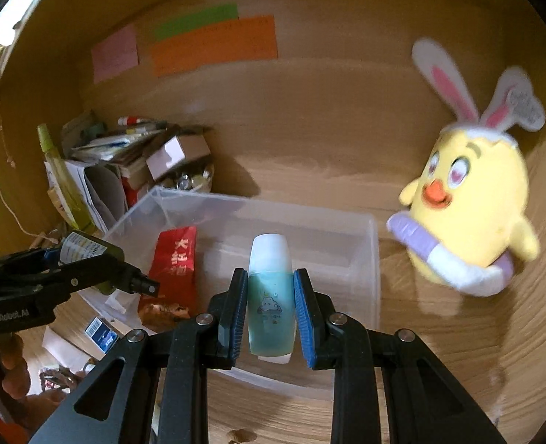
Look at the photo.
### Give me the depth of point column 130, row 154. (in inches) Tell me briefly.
I'd say 10.6 inches.

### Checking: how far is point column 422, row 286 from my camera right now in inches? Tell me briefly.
It's about 8.5 inches away.

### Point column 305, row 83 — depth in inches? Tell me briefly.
9.7 inches.

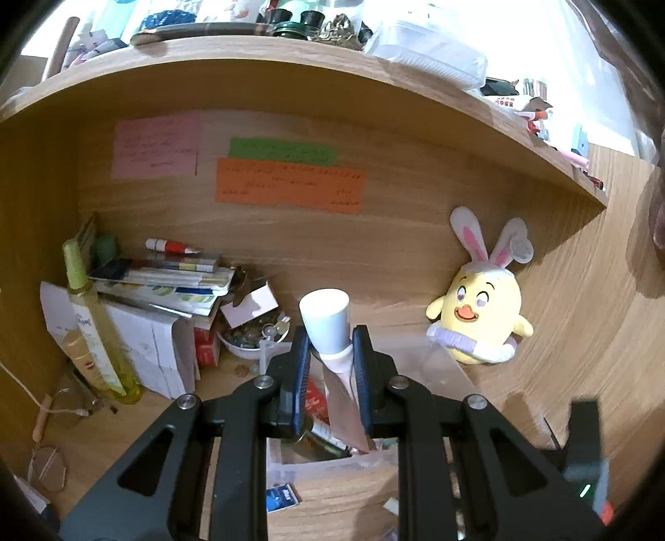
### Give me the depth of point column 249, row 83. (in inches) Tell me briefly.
I'd say 5.6 inches.

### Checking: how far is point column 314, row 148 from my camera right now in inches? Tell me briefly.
It's about 12.5 inches away.

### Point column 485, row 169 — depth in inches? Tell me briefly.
14.8 inches.

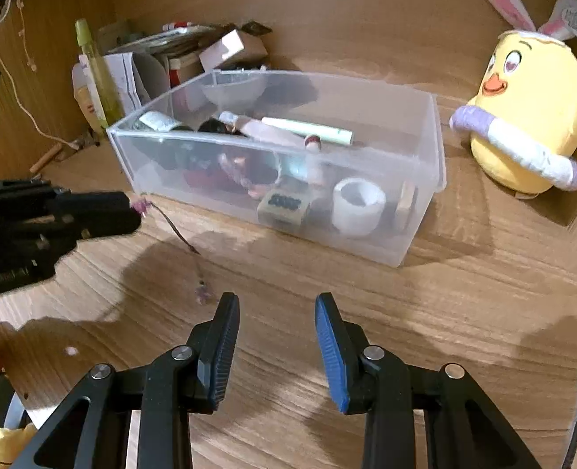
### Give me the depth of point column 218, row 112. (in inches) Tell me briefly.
I'd say 12.5 inches.

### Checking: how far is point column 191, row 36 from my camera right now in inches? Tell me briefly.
It's about 11.3 inches away.

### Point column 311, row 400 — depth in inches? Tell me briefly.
4.8 inches.

